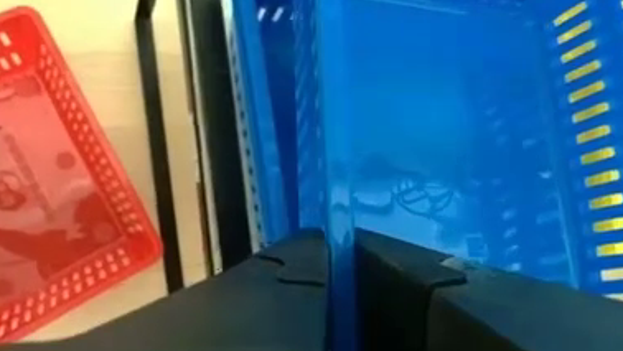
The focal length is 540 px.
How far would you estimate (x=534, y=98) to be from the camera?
216 millimetres

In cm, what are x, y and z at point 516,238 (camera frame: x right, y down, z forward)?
(7.4, 2.3, 19.9)

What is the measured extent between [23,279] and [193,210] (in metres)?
0.108

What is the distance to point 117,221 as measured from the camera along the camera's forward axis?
12.69 inches

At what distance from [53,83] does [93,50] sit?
1.82 inches

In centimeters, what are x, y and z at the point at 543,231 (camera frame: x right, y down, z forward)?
(8.5, 2.0, 20.2)

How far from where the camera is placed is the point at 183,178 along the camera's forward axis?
345 millimetres

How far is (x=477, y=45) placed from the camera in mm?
216

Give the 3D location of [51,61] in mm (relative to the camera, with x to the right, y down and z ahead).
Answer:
(-139, -61, 275)

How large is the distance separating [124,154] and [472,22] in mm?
221

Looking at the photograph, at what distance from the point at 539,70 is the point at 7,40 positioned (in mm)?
262

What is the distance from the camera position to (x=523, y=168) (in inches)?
8.12

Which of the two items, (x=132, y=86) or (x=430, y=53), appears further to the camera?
(x=132, y=86)

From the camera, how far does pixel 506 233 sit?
19.8 centimetres

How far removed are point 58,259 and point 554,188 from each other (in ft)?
0.882

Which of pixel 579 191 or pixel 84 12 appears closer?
pixel 579 191

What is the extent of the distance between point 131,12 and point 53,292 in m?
0.181

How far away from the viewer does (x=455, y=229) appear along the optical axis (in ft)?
0.632

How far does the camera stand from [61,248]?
1.025 ft

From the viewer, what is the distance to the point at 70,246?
31.4cm
